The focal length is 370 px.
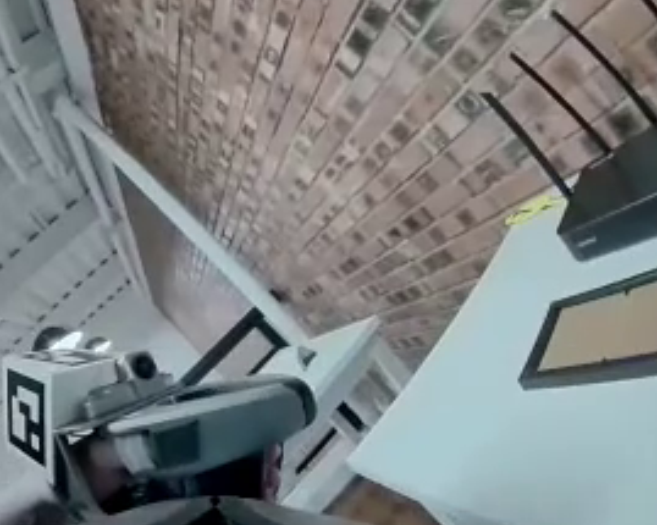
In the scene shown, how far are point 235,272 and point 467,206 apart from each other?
3.642 feet

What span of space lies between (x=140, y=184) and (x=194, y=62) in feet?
2.58

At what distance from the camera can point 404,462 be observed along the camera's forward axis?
1.220 feet

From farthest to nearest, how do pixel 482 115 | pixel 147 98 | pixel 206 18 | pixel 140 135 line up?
pixel 140 135 > pixel 147 98 > pixel 206 18 > pixel 482 115

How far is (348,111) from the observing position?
2.928ft

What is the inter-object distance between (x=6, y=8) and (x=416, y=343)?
255.7 cm

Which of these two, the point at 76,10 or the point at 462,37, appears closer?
the point at 462,37

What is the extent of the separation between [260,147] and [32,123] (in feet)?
4.77

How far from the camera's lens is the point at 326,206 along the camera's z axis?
47.19 inches

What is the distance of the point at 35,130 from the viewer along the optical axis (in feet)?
5.25

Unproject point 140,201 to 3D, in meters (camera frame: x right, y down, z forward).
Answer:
(-1.348, -0.486, 2.456)

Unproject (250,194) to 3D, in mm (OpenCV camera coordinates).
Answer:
(-301, -277, 1442)

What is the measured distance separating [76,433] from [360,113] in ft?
2.88

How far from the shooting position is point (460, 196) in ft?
2.82

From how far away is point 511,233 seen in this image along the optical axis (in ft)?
2.26

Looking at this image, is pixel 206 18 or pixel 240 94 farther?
pixel 240 94

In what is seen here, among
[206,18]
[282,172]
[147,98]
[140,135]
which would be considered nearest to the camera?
[206,18]

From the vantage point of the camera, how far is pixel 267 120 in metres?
1.08

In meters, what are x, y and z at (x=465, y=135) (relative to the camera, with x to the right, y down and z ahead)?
(0.281, -0.255, 0.753)

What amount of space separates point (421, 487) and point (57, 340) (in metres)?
3.00

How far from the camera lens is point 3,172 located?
75.22 inches

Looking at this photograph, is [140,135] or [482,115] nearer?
[482,115]

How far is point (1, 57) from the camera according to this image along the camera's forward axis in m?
1.14
